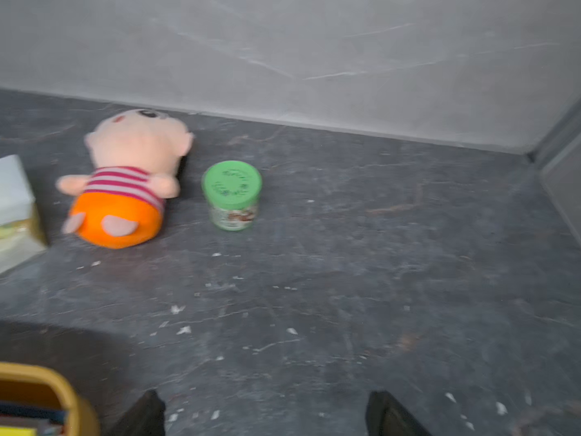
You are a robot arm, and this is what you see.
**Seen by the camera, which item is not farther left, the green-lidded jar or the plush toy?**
the green-lidded jar

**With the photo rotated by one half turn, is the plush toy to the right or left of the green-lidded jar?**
right

